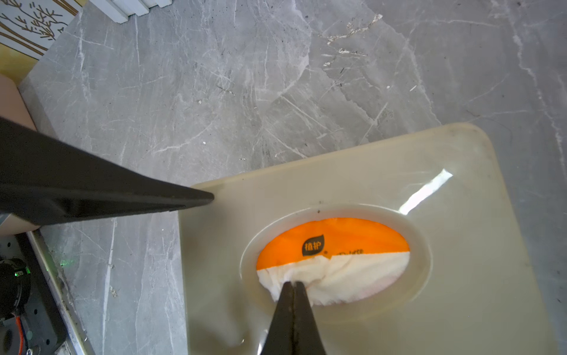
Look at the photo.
- nearest pick (point x=114, y=24, point x=394, y=32): point x=394, y=32
- point x=108, y=95 depth estimate: 28.1 centimeters
- Euclidean point x=394, y=32–point x=111, y=307: 43.4 centimeters
- point x=111, y=307 observed depth: 24.0 centimeters
- est. distance point x=192, y=93 to point x=298, y=61: 13.7 centimeters
- distance from camera to point x=192, y=93: 25.1 centimeters
- point x=298, y=61 depth from viewpoint: 22.6 centimeters
